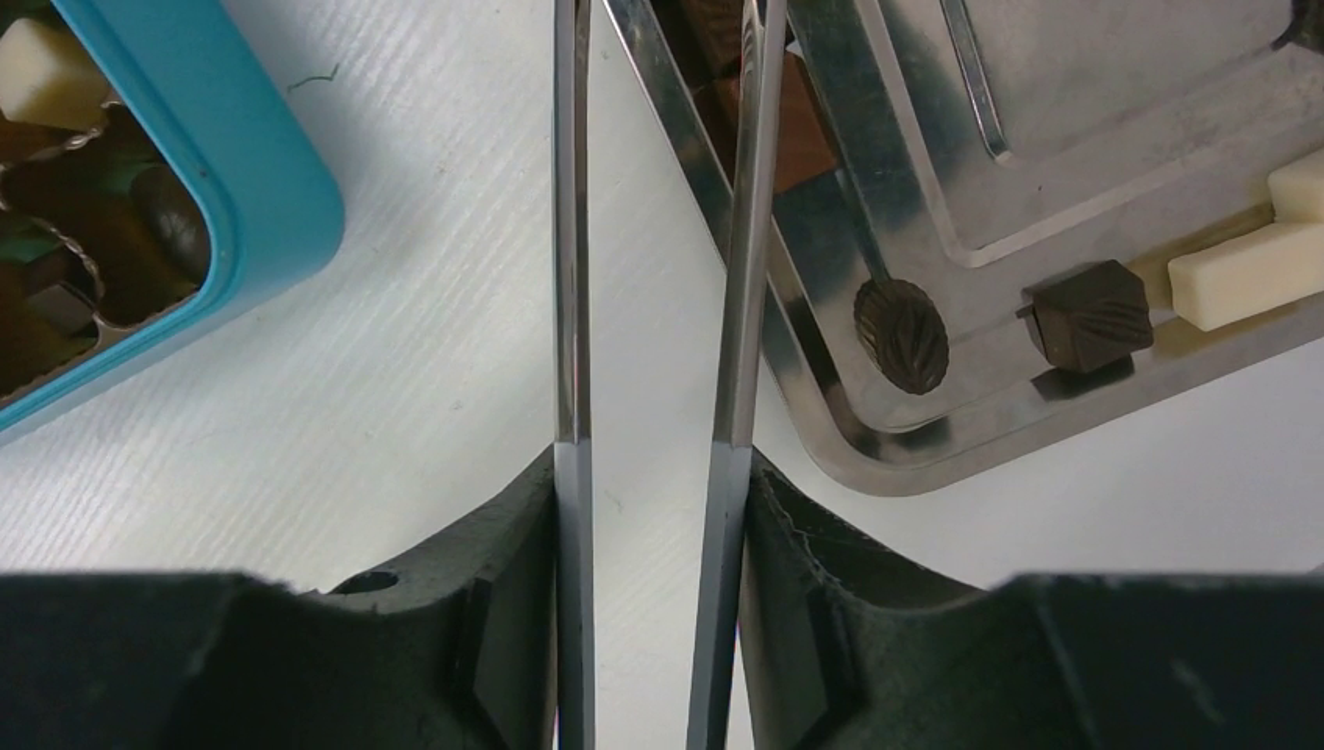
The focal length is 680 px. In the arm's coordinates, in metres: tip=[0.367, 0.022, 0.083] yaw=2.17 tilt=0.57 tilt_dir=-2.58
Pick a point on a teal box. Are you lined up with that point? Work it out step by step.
Teal box: pixel (167, 47)
Going straight down, the gripper lands at: (649, 356)
Offset right in the image: about -0.109 m
Offset up in the image: about 0.087 m
Image right, in the arm's axes = (cos(yaw), sin(yaw)) = (cos(2.17), sin(2.17)) = (-0.564, 0.826)
Image up, in the arm's axes = (-sin(yaw), cos(yaw)) = (-0.826, -0.564)
Move = offset right * image right + offset up * image up = -0.109 * (-0.564, 0.826) + 0.087 * (-0.826, -0.564) = (-0.010, -0.139) m
Goal = tip + move = (0.367, 0.022) + (-0.010, -0.139) = (0.357, -0.117) m
Length of the move = sqrt((-0.010)^2 + (-0.139)^2) = 0.139 m
Lined up (within 0.02 m)? 0.139 >= 0.02, so no
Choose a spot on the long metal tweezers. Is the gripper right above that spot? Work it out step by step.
Long metal tweezers: pixel (751, 241)
Going straight down, the gripper lands at: (649, 356)
Offset right in the image: about 0.016 m
Offset up in the image: about 0.048 m
Image right, in the arm's axes = (cos(yaw), sin(yaw)) = (cos(2.17), sin(2.17)) = (-0.564, 0.826)
Image up, in the arm's axes = (-sin(yaw), cos(yaw)) = (-0.826, -0.564)
Move = offset right * image right + offset up * image up = 0.016 * (-0.564, 0.826) + 0.048 * (-0.826, -0.564) = (-0.049, -0.014) m
Goal = tip + move = (0.367, 0.022) + (-0.049, -0.014) = (0.318, 0.008) m
Length of the move = sqrt((-0.049)^2 + (-0.014)^2) = 0.051 m
Lined up (within 0.02 m)? 0.051 >= 0.02, so no
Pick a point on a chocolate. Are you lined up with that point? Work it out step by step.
Chocolate: pixel (1092, 308)
Going straight down, the gripper lands at: (649, 356)
Offset right in the image: about 0.130 m
Offset up in the image: about 0.020 m
Image right, in the arm's axes = (cos(yaw), sin(yaw)) = (cos(2.17), sin(2.17)) = (-0.564, 0.826)
Image up, in the arm's axes = (-sin(yaw), cos(yaw)) = (-0.826, -0.564)
Move = offset right * image right + offset up * image up = 0.130 * (-0.564, 0.826) + 0.020 * (-0.826, -0.564) = (-0.090, 0.096) m
Goal = tip + move = (0.367, 0.022) + (-0.090, 0.096) = (0.277, 0.118) m
Length of the move = sqrt((-0.090)^2 + 0.096^2) = 0.132 m
Lined up (within 0.02 m)? 0.132 >= 0.02, so no
